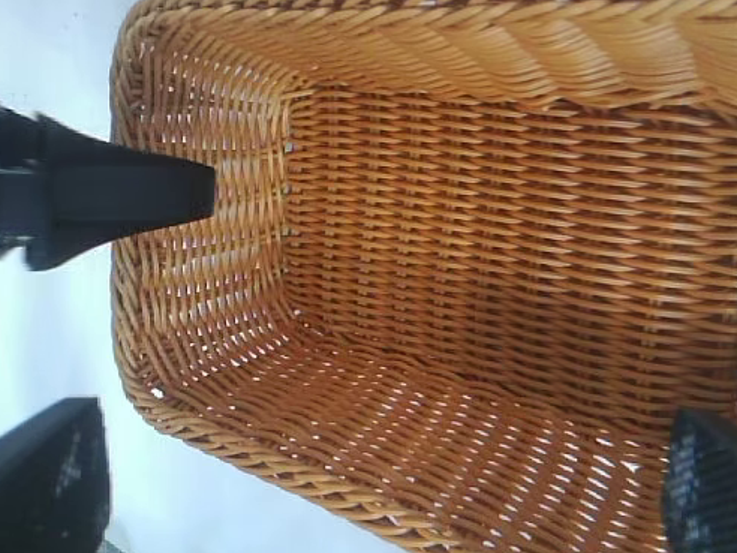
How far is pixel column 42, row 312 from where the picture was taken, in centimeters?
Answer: About 60 cm.
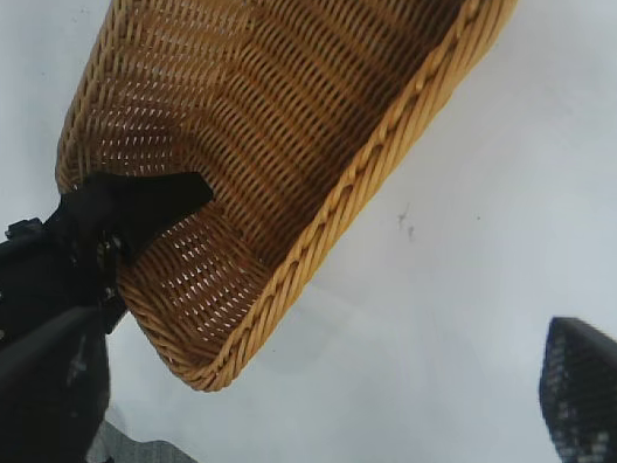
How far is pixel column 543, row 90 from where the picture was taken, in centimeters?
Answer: About 27 cm.
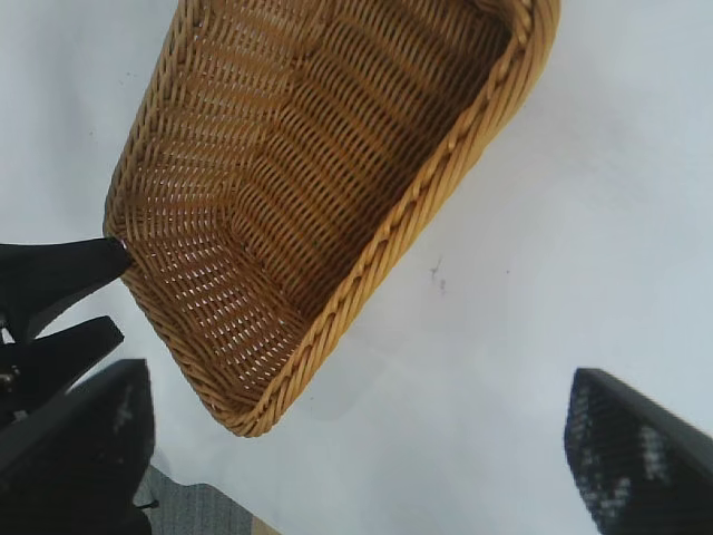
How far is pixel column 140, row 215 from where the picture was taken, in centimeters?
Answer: About 37 cm.
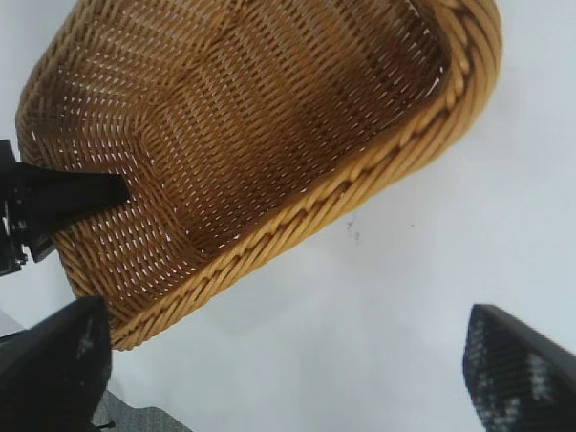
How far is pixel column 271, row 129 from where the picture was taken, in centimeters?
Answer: About 35 cm.
